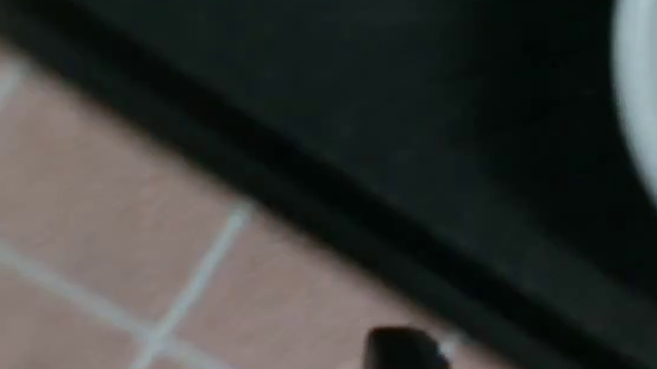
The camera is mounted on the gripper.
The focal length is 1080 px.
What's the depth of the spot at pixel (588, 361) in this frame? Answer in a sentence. Relative to the camera, the spot at pixel (588, 361) sits at a depth of 0.211 m.
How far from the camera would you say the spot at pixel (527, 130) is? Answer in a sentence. The camera sees the spot at pixel (527, 130) at a depth of 0.196 m.
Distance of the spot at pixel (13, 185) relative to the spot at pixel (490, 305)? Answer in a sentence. The actual distance between the spot at pixel (490, 305) and the spot at pixel (13, 185) is close to 0.089 m.
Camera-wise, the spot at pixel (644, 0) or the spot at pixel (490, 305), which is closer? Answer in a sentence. Comparing how far the spot at pixel (644, 0) and the spot at pixel (490, 305) are from the camera, the nearer is the spot at pixel (644, 0).
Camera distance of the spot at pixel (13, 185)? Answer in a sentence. In this image, the depth of the spot at pixel (13, 185) is roughly 0.180 m.
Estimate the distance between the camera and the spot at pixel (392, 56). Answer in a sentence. The spot at pixel (392, 56) lies at roughly 0.187 m from the camera.
